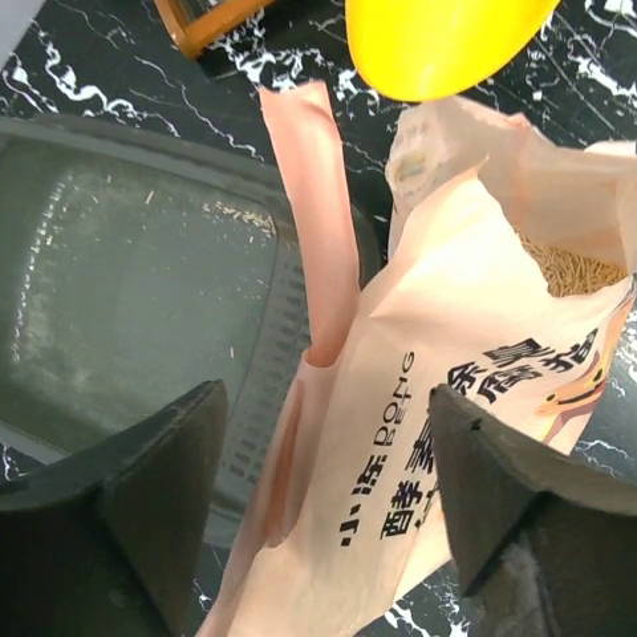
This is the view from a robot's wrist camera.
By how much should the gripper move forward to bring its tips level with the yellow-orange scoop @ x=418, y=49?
6 cm.
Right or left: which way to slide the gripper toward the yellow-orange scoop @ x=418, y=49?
Right.
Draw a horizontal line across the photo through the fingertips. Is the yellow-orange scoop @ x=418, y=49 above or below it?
Above.
